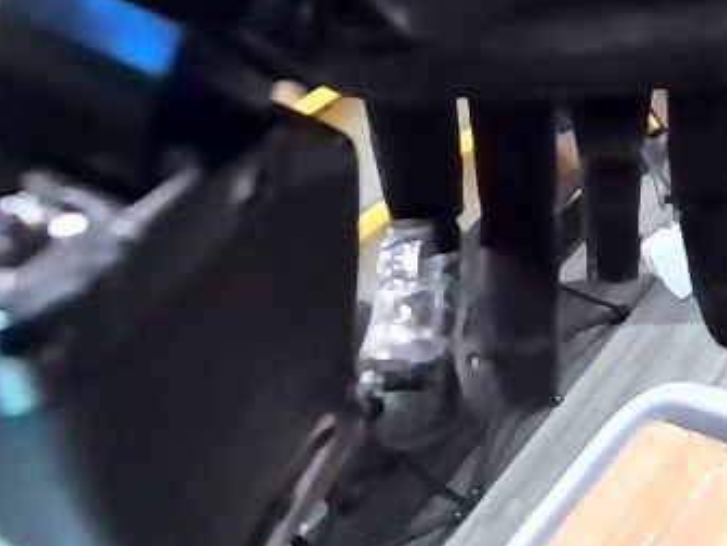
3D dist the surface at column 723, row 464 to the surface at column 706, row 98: 9.5 in
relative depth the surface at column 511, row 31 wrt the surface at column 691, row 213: -1.9 in
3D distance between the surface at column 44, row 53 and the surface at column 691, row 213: 3.7 in
